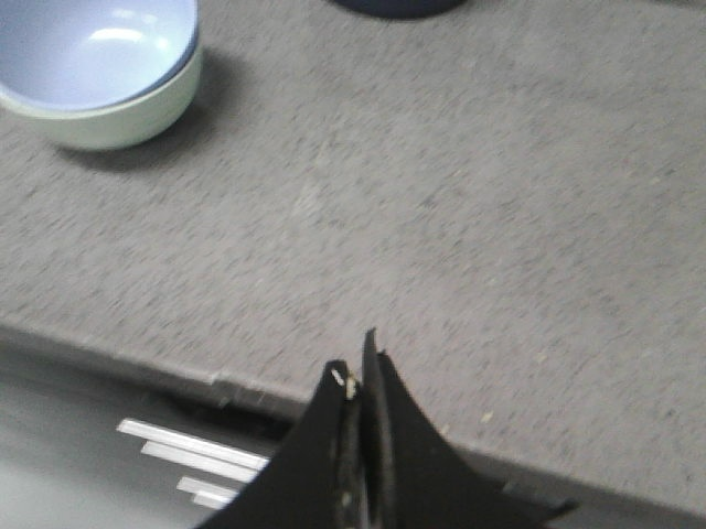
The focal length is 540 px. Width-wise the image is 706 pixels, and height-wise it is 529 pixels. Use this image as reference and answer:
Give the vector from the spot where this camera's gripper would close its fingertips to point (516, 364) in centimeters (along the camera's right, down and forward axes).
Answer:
(8.3, 2.7, 16.7)

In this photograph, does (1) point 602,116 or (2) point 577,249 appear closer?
(2) point 577,249

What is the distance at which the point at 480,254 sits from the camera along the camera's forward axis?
0.323 m

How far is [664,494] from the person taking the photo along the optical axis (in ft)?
0.819

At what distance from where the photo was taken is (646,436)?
0.864 feet

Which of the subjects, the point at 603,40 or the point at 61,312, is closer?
the point at 61,312

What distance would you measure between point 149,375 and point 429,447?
25.4 centimetres

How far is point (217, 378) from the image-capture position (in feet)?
0.930

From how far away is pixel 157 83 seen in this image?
0.316m

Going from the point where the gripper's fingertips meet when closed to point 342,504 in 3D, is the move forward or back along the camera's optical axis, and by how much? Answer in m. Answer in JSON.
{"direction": "back", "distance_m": 0.048}

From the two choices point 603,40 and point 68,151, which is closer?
point 68,151

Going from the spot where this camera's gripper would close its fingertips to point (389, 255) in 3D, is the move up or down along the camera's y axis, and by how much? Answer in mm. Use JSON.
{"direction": "up", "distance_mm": 31}

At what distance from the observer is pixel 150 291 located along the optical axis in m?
0.310

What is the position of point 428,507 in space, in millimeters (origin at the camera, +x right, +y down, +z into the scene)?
(8, 30, 64)

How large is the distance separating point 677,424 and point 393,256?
0.551ft

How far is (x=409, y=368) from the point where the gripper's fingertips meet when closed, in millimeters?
170

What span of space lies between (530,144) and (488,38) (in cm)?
12.1

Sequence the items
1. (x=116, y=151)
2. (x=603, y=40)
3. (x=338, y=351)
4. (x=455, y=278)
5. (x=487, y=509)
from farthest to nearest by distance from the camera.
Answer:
1. (x=603, y=40)
2. (x=116, y=151)
3. (x=455, y=278)
4. (x=338, y=351)
5. (x=487, y=509)

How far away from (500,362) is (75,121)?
0.273 metres

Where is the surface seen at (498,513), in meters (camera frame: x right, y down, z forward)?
(0.016, 0.030, 0.063)

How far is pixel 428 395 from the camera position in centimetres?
27.5

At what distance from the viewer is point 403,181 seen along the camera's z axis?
1.166 ft

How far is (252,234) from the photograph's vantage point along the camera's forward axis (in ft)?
1.088

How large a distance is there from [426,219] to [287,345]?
0.117 meters

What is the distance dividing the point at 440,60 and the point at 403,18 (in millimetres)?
64

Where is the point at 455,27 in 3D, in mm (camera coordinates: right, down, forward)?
(81, -187, 448)

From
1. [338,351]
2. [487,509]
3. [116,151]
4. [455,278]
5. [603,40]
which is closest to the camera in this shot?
[487,509]
